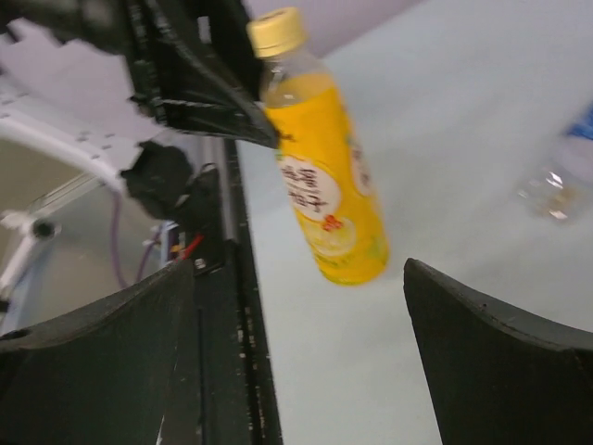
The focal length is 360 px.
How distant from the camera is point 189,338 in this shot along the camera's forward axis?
47.2 centimetres

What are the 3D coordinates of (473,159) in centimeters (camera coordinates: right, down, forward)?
(20.7, -7.7, 43.1)

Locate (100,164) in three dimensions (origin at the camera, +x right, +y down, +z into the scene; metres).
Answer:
(-0.250, -0.075, 0.450)

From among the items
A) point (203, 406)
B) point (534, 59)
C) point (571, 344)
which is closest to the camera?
point (571, 344)

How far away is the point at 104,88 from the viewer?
714mm

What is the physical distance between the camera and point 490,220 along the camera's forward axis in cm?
38.4

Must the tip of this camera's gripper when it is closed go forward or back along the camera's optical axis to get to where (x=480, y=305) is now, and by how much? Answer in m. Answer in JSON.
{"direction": "back", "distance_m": 0.057}

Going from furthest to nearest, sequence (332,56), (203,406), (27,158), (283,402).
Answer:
(27,158)
(332,56)
(203,406)
(283,402)

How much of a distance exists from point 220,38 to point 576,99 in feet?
1.337

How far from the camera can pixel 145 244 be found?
61.5cm

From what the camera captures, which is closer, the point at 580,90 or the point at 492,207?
the point at 492,207

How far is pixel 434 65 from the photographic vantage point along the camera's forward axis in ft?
1.785

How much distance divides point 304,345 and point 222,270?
0.168m

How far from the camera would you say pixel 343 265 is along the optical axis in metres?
0.293

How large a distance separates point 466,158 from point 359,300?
21.6 cm

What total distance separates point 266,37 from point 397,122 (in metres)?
0.354

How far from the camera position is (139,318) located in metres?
0.100

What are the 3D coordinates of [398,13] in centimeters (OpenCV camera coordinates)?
(19.1, -41.1, 69.8)

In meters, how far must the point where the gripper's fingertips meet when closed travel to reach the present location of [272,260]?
0.340

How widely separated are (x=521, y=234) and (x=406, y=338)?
157 millimetres

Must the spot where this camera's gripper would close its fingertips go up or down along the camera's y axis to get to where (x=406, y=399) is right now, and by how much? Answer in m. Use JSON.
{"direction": "down", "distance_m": 0.144}

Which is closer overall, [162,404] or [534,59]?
[162,404]

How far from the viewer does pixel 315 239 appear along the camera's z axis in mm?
285

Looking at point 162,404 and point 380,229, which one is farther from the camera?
point 380,229

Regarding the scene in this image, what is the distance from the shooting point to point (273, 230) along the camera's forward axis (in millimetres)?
513

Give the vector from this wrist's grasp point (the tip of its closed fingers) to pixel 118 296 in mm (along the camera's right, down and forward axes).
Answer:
(-50, 3, -48)

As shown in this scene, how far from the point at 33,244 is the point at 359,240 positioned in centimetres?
74.8
